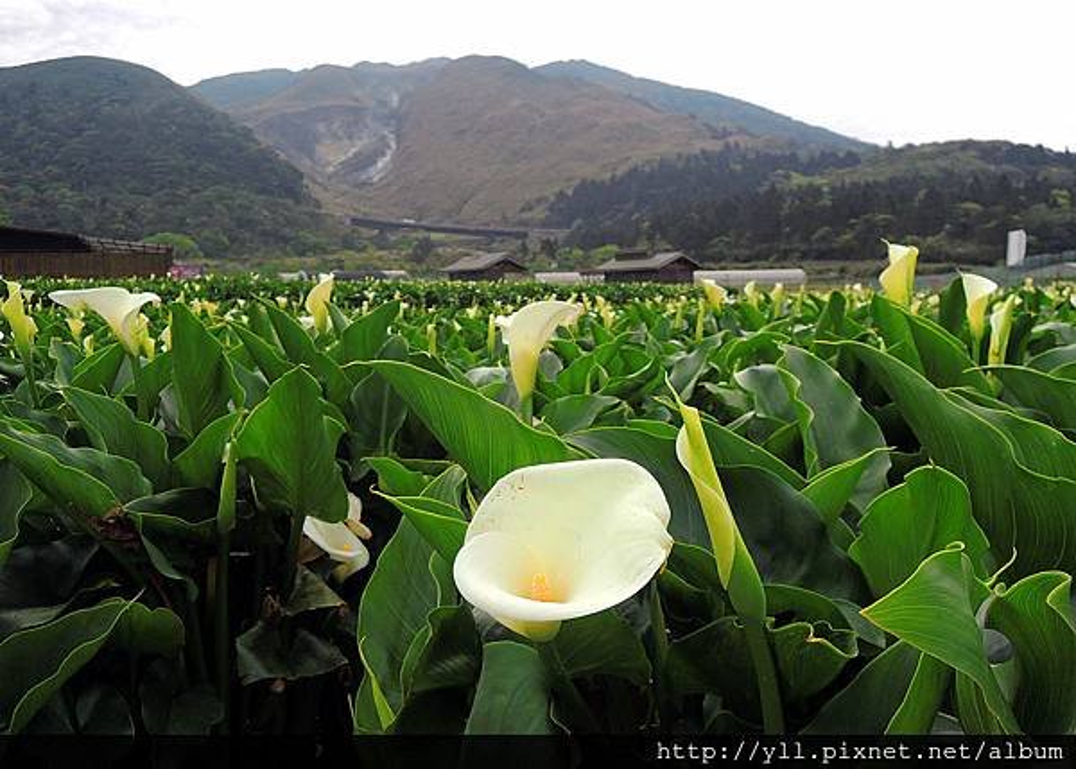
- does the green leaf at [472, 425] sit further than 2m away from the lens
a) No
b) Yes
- a
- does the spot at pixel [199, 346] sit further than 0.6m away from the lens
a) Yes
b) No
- a
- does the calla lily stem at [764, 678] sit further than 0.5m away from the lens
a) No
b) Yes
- b
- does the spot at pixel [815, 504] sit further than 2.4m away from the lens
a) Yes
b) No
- b
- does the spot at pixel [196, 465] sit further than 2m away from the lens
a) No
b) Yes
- a
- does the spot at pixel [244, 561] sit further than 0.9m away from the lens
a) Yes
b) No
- a
